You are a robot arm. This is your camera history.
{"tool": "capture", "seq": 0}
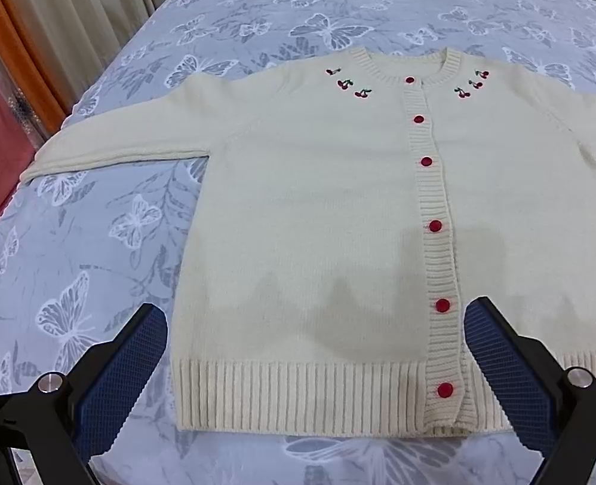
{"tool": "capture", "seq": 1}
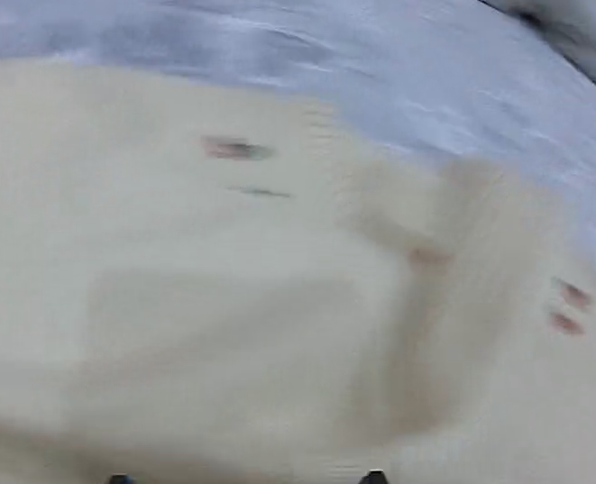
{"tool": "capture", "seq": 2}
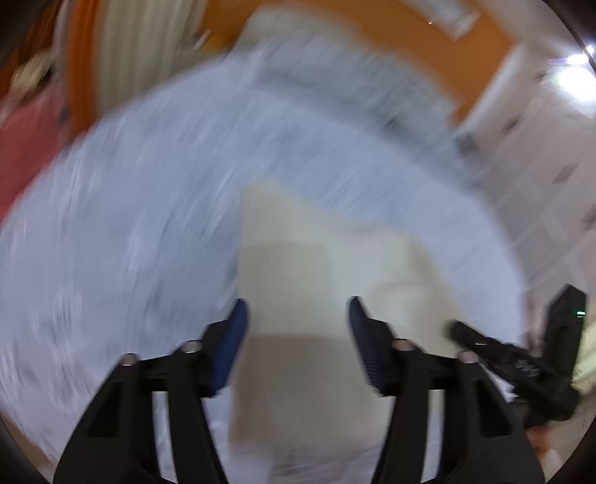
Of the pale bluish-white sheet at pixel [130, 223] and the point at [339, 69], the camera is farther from the point at [339, 69].
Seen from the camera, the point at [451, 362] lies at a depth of 6 cm.
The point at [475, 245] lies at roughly 65 cm from the camera.
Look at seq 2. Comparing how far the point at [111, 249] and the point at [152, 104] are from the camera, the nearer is the point at [111, 249].
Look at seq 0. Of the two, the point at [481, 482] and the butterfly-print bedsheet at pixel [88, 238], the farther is the butterfly-print bedsheet at pixel [88, 238].
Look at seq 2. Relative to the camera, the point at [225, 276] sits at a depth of 27 cm.
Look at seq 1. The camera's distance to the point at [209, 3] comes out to 41 cm.
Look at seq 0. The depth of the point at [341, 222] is 38 cm.
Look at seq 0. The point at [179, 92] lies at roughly 51 cm from the camera.
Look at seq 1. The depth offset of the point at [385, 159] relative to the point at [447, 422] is 13 cm.
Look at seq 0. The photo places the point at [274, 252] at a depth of 37 cm.
